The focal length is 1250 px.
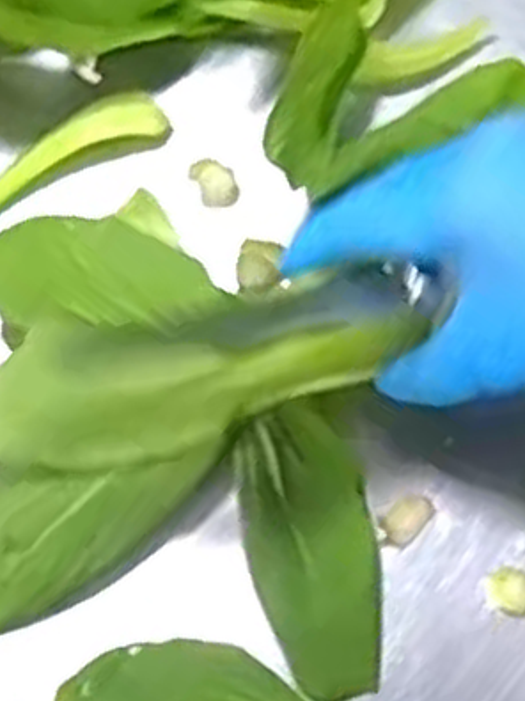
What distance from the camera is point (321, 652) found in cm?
42.7

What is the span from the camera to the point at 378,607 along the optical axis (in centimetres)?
43.6

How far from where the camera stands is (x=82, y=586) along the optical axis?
43.5cm

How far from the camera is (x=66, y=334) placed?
1.385 ft

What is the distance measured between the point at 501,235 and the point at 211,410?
116 mm

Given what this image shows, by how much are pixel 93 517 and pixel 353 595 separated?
9.5 centimetres

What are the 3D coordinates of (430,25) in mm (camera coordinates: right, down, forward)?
(67, -130, 522)

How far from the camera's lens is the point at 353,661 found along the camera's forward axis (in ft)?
1.41

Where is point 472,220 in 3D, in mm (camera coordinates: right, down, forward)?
(60, -37, 370)

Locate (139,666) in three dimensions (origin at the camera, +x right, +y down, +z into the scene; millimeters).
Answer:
(-43, 111, 432)

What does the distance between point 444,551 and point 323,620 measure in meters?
0.05

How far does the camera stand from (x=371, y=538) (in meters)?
0.44

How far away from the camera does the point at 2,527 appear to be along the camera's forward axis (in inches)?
17.15

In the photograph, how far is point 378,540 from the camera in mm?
448

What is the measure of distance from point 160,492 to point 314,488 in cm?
5.5

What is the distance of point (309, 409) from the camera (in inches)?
17.89

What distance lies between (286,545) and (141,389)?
75mm
